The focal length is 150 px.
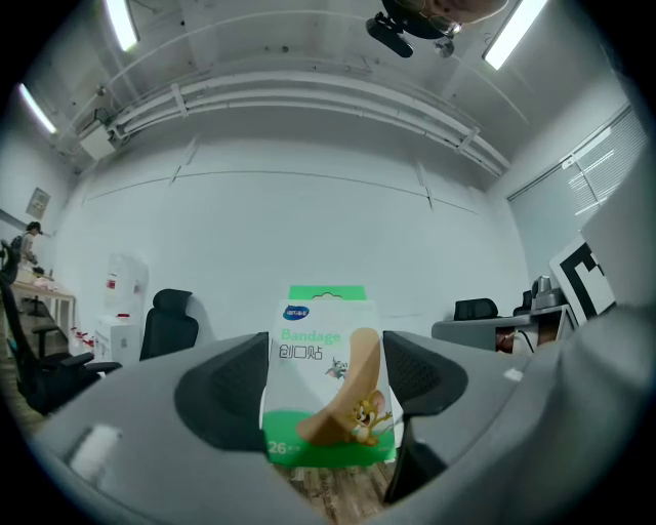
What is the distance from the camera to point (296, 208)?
1.102 meters

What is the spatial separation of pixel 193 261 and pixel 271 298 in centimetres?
62.7

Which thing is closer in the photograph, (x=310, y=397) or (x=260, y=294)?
(x=310, y=397)

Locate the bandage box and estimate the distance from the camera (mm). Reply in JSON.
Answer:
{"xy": [326, 379], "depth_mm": 75}

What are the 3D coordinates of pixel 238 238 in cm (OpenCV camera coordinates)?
(-61.5, -14.4, 97.1)

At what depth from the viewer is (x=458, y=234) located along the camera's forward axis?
1.323 meters

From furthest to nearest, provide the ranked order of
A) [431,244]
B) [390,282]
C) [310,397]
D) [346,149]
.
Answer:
1. [346,149]
2. [431,244]
3. [390,282]
4. [310,397]

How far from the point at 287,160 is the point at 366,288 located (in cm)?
128.1

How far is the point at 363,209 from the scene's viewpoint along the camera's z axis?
119.3cm

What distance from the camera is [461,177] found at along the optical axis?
171.5 cm

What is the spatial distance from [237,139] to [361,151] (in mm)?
1329

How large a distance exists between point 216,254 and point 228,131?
1526 millimetres

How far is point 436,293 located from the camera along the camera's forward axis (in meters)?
1.082

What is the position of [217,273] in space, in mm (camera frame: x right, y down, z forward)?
(-720, 91, 886)

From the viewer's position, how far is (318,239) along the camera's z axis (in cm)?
105.9

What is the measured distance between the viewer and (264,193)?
3.608 ft

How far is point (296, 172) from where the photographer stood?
1204mm

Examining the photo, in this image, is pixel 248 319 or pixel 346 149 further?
pixel 346 149
